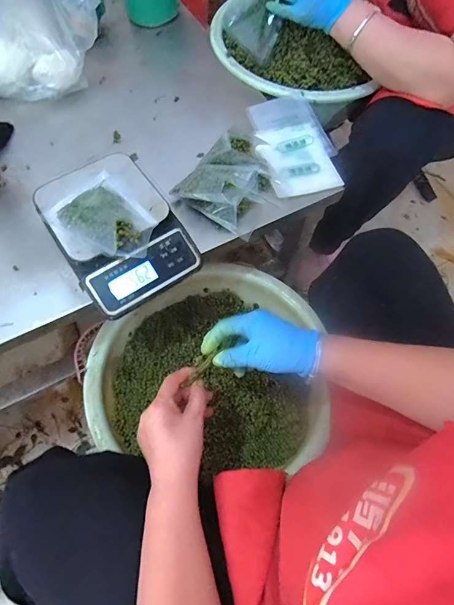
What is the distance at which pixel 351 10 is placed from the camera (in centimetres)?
56.4

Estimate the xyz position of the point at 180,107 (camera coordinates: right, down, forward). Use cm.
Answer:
(-8.3, -35.2, 64.7)

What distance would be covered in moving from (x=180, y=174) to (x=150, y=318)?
25.1 cm

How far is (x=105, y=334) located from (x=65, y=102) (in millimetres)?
426

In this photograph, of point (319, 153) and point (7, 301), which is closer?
point (7, 301)

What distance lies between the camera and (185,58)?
0.700 metres

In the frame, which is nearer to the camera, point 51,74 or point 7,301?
point 7,301

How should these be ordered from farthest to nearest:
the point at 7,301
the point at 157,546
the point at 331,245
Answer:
the point at 331,245
the point at 7,301
the point at 157,546

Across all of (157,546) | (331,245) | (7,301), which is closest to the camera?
(157,546)

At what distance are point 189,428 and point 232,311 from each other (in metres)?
0.316

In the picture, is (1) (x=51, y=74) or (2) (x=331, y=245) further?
(2) (x=331, y=245)

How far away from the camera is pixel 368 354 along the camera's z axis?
14.79 inches

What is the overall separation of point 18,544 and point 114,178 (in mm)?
425

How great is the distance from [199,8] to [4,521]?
4.421 feet

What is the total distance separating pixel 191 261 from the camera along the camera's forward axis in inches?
19.22

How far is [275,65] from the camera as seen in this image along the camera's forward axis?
66.2 centimetres

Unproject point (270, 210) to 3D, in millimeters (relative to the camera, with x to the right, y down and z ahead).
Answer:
(64, -137, 535)

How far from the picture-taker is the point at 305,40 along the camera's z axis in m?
0.641

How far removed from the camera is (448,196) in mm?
1143

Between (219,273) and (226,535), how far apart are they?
0.395 metres

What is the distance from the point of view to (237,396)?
0.566 metres

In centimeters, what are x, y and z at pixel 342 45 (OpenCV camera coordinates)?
(19.7, -43.8, 61.1)

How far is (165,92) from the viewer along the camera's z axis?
2.158 feet
